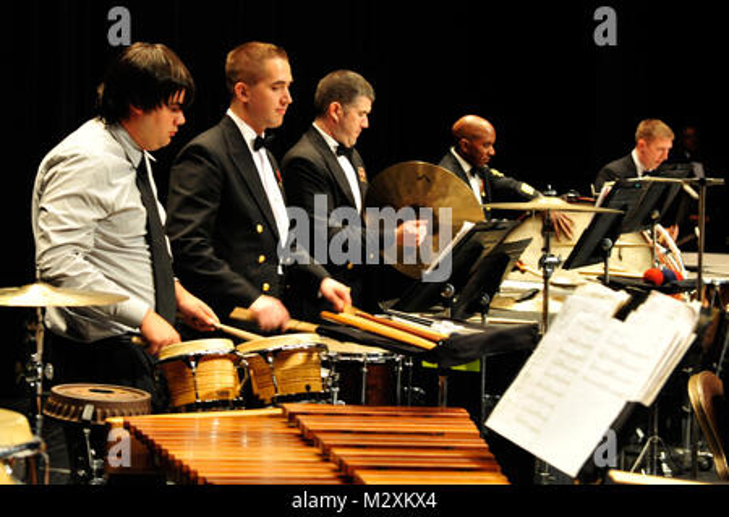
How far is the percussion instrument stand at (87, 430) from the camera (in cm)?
503.1
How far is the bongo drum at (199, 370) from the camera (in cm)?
549.6
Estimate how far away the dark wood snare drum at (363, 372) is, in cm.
719.1
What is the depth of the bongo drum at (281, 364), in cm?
582.4
